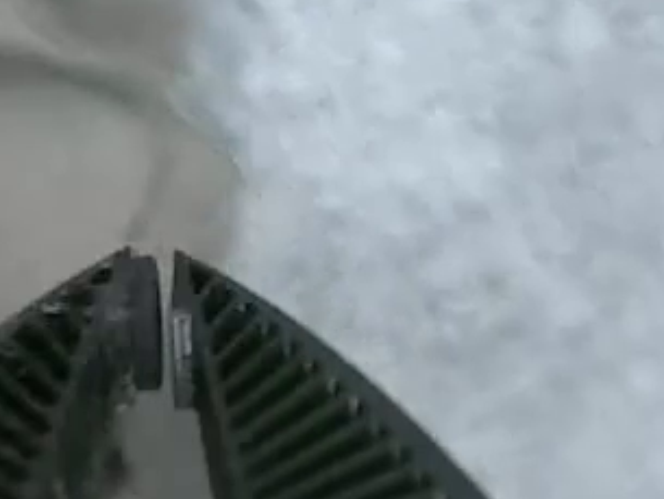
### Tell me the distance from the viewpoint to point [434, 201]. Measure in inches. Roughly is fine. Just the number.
7

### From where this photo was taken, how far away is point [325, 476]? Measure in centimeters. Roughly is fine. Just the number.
10

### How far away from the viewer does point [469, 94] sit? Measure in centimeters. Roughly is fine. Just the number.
17

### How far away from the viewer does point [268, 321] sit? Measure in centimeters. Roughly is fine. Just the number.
12

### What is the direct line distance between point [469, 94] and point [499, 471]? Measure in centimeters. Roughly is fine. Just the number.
8

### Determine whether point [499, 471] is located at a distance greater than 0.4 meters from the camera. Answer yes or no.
no

